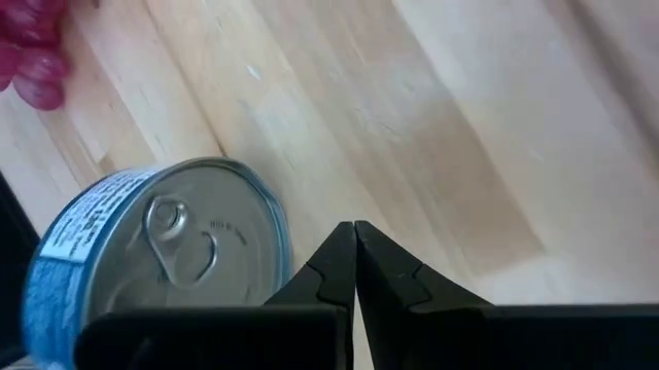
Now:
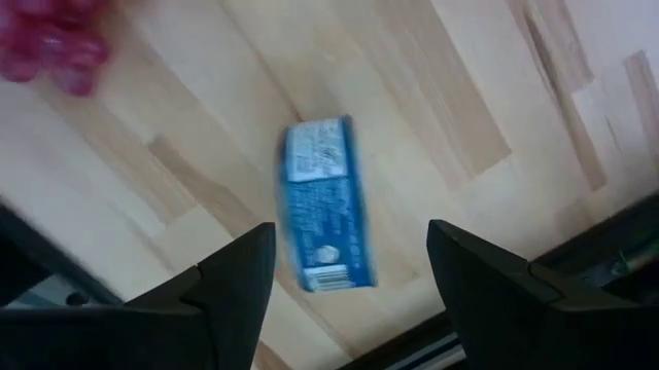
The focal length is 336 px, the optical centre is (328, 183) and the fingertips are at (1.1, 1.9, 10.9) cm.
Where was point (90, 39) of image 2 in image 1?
[49, 55]
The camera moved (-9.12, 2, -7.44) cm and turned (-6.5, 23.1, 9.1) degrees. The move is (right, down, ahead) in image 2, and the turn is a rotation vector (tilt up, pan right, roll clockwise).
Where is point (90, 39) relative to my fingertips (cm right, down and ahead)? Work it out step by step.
Same point in image 1: (49, 55)
Lens distortion: small
Corrected for the turn = (49, 55) rotated by (6.5, -23.1, -9.1) degrees = (-415, -6)
Parallax in x = -415 - 90 = -505 px
Pixels from centre = -415 - 328 = -743 px
Depth = (focal length * move right - pixels from centre * move ahead) / parallax = (336 * (-9.12) - (-743) * (-7.44)) / (-505) = (-3064.32 - 5527.92) / (-505) = -8592.24 / (-505) = 17.0 cm
Right of the camera ≈ -12.2 cm
Down from the camera ≈ -7.4 cm
From the fingertips = (right, down, depth) - fingertips = (-12.2, -7.4, 17.0) - (1.1, 1.9, 10.9) = (-13.3, -9.3, 6.1) cm
Would the fingertips close on that exact spot? no
